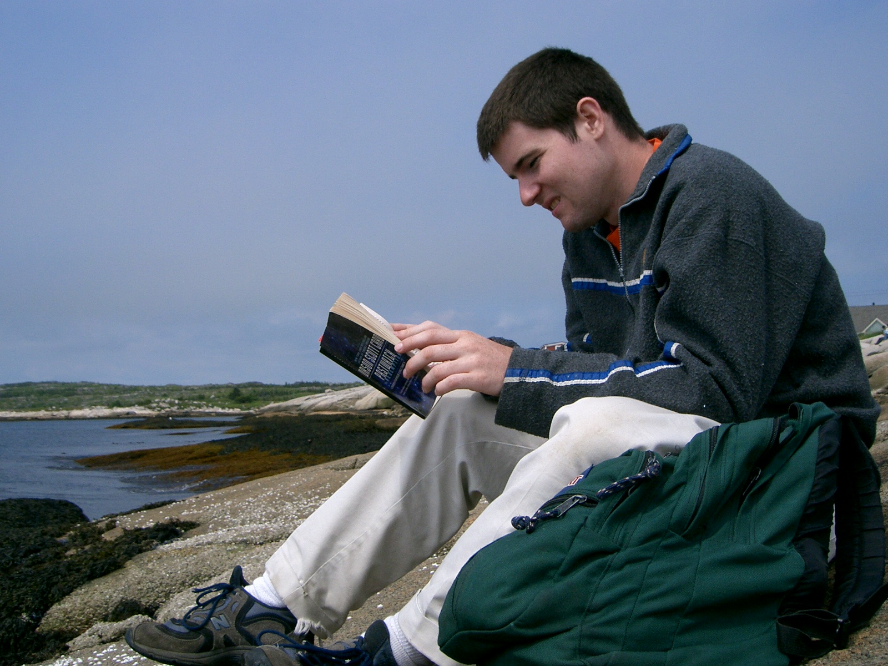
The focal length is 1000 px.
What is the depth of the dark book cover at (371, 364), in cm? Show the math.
Edge pixels: (325, 328), (434, 399)
True span ≈ 17.5 cm
Span in pixels = √((434 - 325)² + (399 - 328)²) = 130 px
Depth = focal length · true span / span in pixels = 1000 · 17.5 / 130 = 134.6 cm
